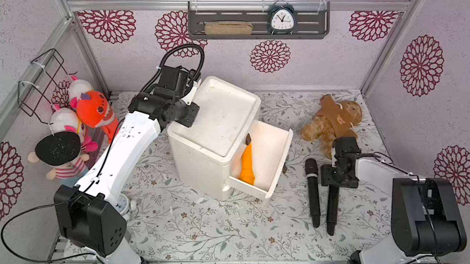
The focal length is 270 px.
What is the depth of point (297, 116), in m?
1.153
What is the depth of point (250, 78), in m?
1.243
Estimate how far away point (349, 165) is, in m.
0.715
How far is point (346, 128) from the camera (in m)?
1.050
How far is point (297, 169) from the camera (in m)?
0.994
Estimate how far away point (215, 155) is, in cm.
73.7
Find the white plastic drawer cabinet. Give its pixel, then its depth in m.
(203, 154), 0.737 m
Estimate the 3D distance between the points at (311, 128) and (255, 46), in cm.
40.6
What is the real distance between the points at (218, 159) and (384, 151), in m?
0.702
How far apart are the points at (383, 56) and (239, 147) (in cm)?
77.2
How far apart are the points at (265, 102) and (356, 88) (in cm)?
45.6
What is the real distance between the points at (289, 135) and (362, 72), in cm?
55.2
